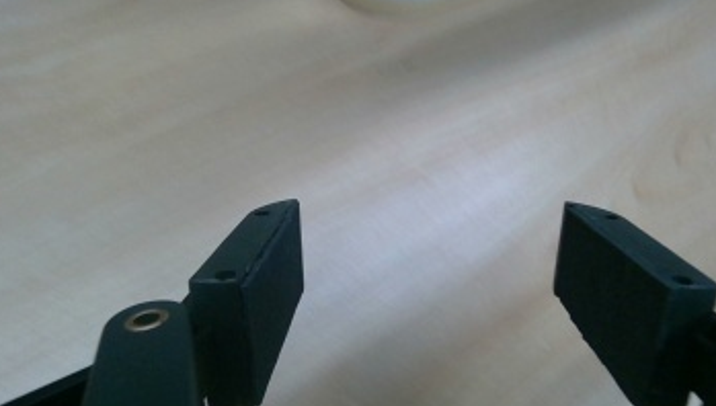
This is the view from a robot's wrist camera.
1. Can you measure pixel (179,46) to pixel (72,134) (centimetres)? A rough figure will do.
Roughly 6 cm
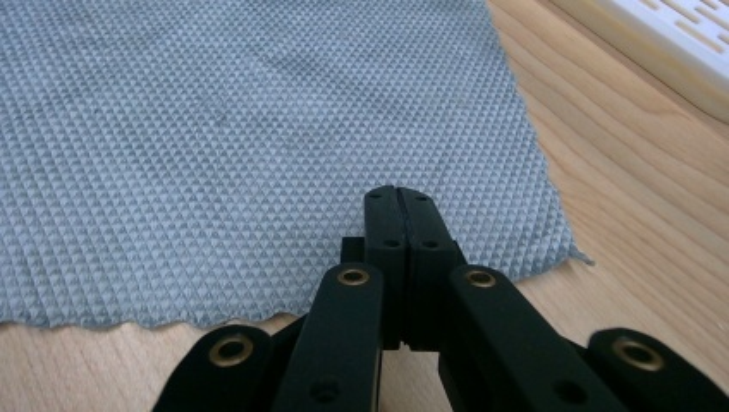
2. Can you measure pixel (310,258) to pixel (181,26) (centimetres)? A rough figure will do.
Roughly 10 cm
